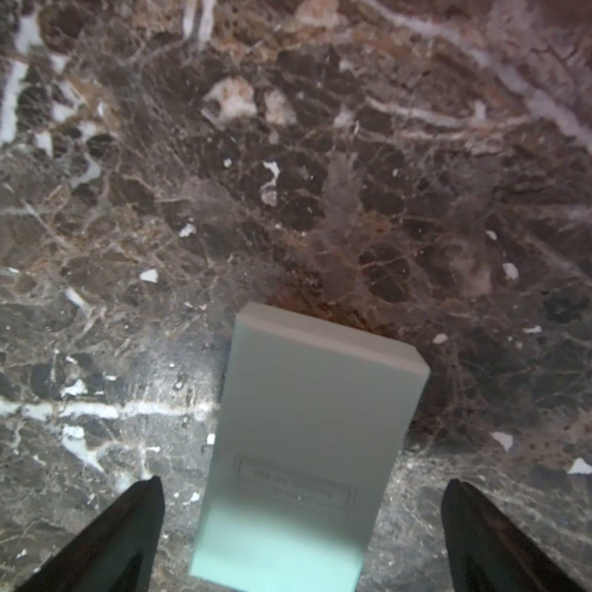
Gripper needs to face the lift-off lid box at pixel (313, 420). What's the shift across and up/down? 0.1 inches right, 0.9 inches up
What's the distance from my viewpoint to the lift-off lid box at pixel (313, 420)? 3.5 inches
